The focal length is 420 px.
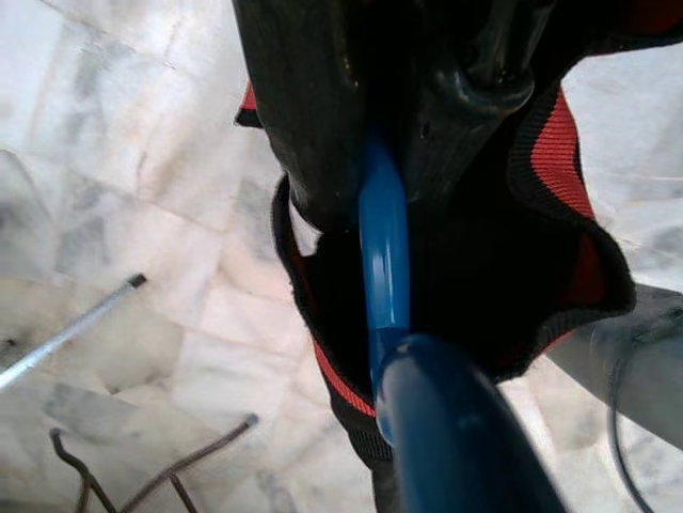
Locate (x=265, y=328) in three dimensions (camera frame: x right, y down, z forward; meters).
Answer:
(-0.181, 0.152, 0.974)

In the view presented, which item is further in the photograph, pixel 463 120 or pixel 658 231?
pixel 658 231

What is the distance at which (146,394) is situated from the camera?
109.8 cm

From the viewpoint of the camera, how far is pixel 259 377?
1.037 m

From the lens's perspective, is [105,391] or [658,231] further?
[105,391]

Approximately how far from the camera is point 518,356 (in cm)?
9.8

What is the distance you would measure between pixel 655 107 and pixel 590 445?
0.771 meters

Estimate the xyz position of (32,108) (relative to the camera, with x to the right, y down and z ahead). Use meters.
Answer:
(-0.608, -0.298, 0.823)

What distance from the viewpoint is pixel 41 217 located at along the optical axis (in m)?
0.919

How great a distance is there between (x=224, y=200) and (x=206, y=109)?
174 millimetres

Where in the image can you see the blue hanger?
(387, 258)

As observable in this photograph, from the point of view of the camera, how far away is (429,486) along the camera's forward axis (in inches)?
1.80

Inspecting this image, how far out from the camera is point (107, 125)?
0.821 meters

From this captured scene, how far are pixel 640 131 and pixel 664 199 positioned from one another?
140mm

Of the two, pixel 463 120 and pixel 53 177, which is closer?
pixel 463 120

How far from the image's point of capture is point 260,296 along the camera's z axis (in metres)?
0.941

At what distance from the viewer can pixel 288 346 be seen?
3.246ft

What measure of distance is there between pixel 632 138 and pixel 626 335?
61.0 cm
